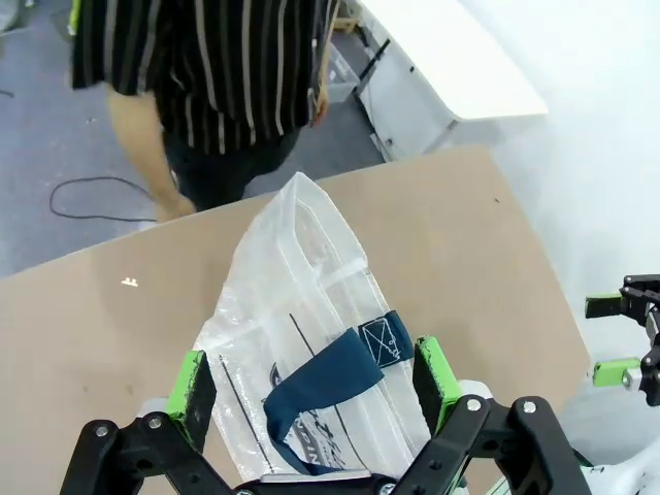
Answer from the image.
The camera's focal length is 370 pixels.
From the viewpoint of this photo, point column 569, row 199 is 46.8 inches away.
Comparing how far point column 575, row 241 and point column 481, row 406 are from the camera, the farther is point column 575, row 241.
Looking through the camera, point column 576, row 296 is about 49.0 inches away.
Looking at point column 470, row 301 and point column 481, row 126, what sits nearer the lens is point column 470, row 301.
